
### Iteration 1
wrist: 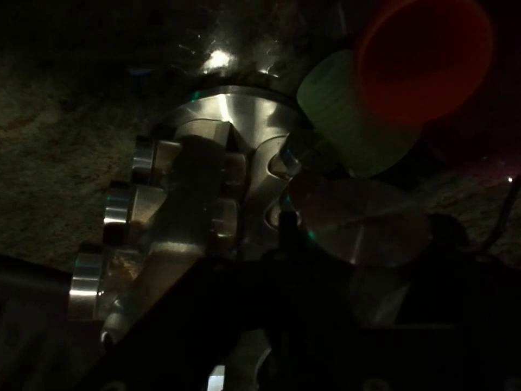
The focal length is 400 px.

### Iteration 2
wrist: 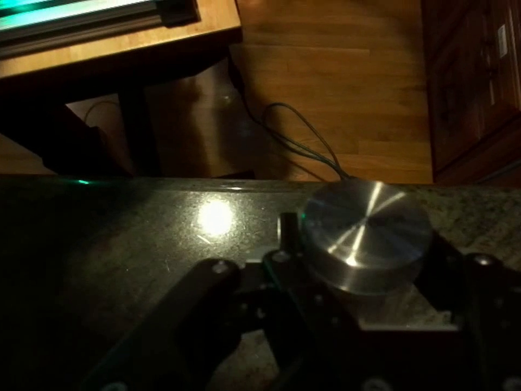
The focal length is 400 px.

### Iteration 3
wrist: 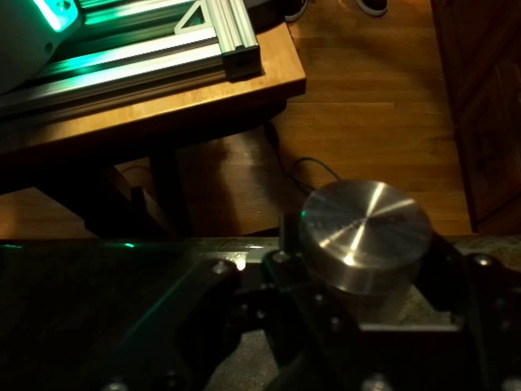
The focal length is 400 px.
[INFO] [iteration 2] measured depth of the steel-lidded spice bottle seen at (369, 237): 131 millimetres.
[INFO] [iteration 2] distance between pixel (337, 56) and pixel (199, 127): 567 millimetres.
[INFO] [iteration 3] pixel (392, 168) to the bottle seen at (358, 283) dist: 1309 millimetres.
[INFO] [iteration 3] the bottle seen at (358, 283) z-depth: 128 millimetres.
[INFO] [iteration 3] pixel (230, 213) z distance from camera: 1304 millimetres.
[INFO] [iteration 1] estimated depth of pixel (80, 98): 363 millimetres.
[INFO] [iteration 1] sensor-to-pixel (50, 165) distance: 412 millimetres.
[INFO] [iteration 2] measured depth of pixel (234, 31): 440 millimetres.
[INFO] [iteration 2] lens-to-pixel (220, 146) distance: 1342 millimetres.
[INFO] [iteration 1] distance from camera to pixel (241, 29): 322 millimetres.
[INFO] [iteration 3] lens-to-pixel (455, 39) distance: 1336 millimetres.
